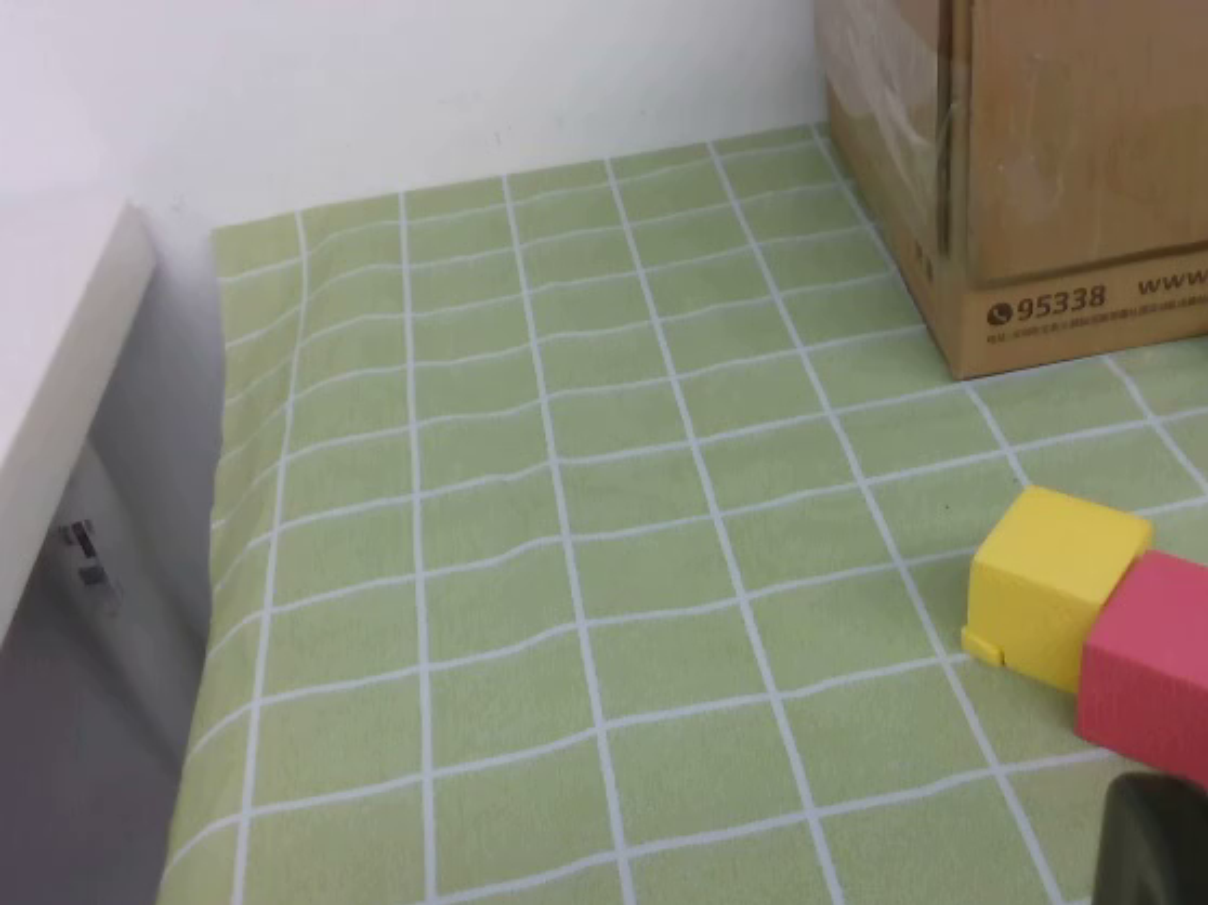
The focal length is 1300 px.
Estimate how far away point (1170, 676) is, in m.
0.306
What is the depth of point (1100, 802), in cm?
32.4
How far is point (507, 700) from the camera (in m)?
0.372
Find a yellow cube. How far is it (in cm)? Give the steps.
Position in the image: (1055, 581)
Opposite edges: (1003, 664), (1086, 502)
Span in the image = sqrt((1086 - 1003)^2 + (664 - 502)^2) = 182 px
Physical span ≈ 4.9 cm
Depth = focal length * physical span / span in the image = 1300 * 4.9 / 182 = 35.0 cm
